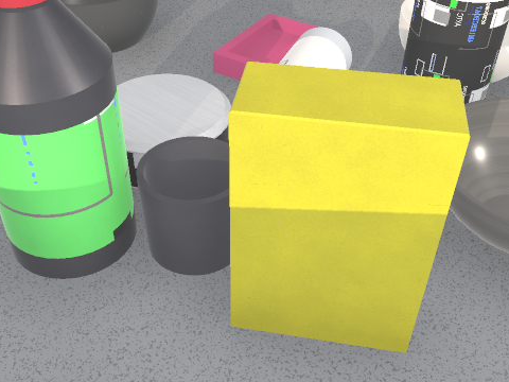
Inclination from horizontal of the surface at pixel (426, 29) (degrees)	90
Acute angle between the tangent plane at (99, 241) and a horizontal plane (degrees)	90
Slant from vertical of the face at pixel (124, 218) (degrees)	0
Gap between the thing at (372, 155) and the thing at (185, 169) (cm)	0.7
